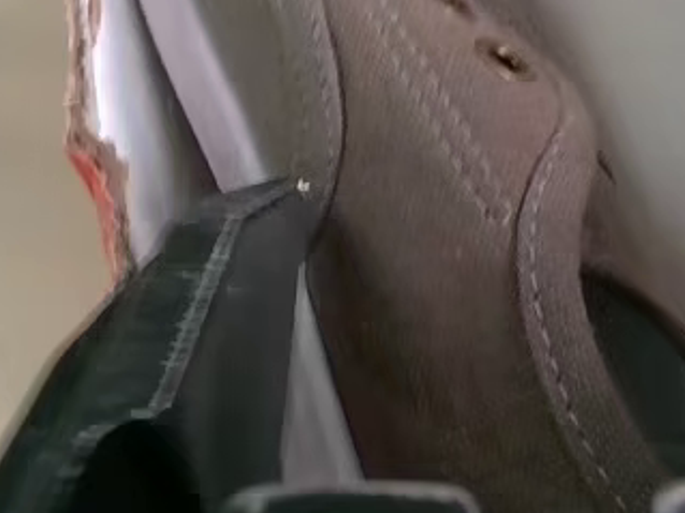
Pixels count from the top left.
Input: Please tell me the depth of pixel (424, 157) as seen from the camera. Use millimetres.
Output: 101
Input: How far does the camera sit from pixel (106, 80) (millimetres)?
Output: 97
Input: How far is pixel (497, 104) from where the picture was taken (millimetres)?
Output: 101
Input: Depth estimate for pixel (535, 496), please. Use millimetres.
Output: 84
